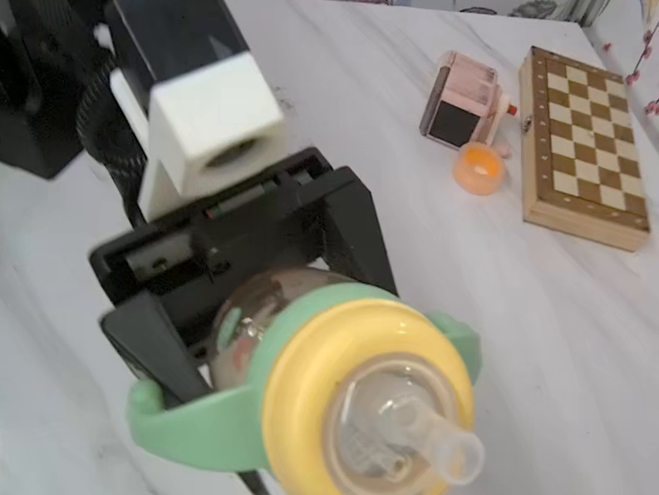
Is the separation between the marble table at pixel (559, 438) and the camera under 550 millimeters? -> Yes
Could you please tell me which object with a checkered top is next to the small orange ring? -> The wooden chessboard box
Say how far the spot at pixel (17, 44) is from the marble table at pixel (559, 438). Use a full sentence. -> A straight line from the spot at pixel (17, 44) to the marble table at pixel (559, 438) would be 404 millimeters long.
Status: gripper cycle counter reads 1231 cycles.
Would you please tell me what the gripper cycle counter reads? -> The gripper cycle counter reads 1231 cycles.
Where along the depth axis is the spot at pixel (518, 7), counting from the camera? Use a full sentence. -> The spot at pixel (518, 7) has a depth from the camera of 811 millimeters.
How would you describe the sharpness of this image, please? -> Somewhat soft and slightly blurry
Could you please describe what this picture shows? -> A black gripper holds a baby bottle with a yellow ring and green handles over a white marbled surface, with a wooden chessboard box, a pink tape dispenser-like object and a small orange ring nearby.
